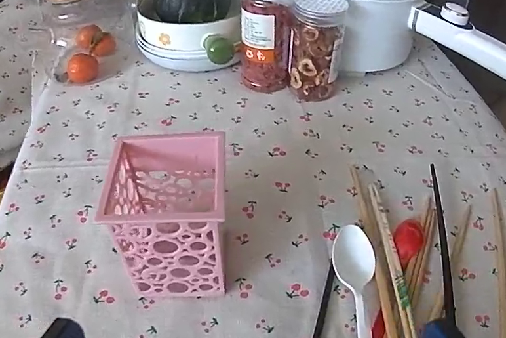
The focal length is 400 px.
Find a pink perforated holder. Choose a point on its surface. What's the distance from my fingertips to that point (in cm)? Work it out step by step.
Where the fingertips would meet: at (250, 314), depth ≈ 13.1 cm
Pink perforated holder: at (169, 223), depth ≈ 22.6 cm
Ahead = object depth − fingertip depth = 22.6 − 13.1 = 9.5 cm
Right of the fingertips ≈ -4.6 cm
Down from the fingertips ≈ -2.7 cm
Distance = √(ahead² + right² + down²) = √(9.5² + (-4.6)² + (-2.7)²) = 10.9 cm
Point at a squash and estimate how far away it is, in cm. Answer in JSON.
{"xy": [191, 20], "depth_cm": 45.0}
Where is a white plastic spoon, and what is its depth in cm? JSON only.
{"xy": [359, 295], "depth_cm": 28.4}
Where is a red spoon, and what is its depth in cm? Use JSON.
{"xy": [408, 237], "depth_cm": 32.5}
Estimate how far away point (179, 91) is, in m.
0.46
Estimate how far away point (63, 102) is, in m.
0.45
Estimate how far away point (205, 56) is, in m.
0.45
